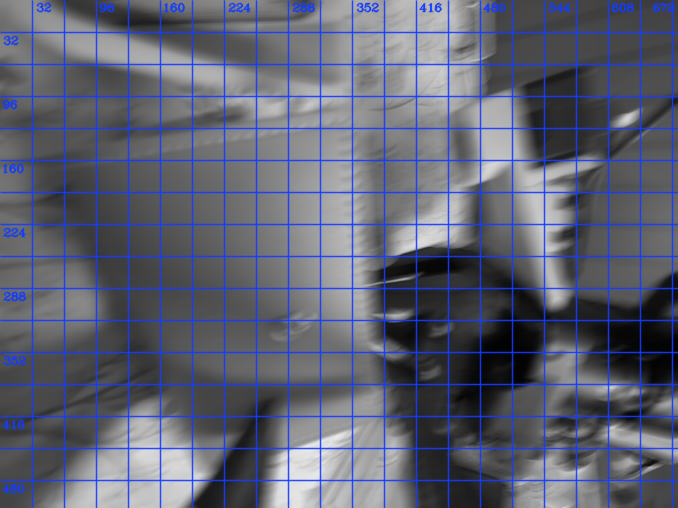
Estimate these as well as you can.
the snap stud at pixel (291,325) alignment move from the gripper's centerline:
13 mm left / 30 mm up
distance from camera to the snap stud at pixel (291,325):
86 mm
